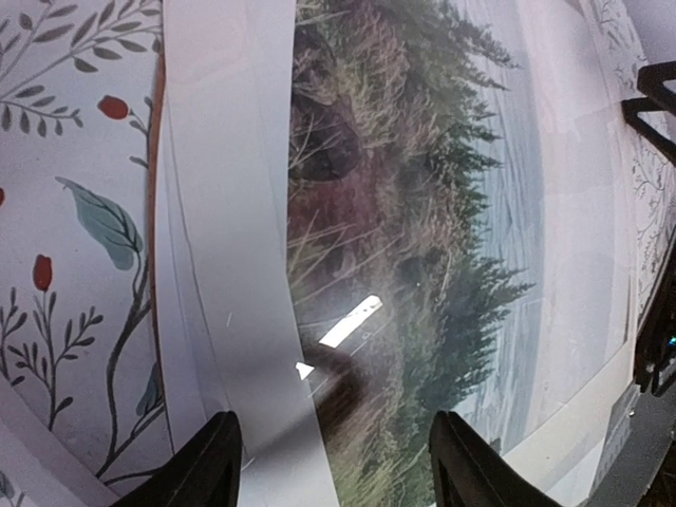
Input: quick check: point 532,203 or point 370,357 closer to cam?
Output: The nearer one is point 370,357.
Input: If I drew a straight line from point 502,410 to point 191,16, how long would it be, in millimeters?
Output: The distance is about 200 millimeters.
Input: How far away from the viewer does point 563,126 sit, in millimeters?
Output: Point 563,126 sits about 165 millimeters away.
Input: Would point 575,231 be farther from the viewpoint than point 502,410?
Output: Yes.
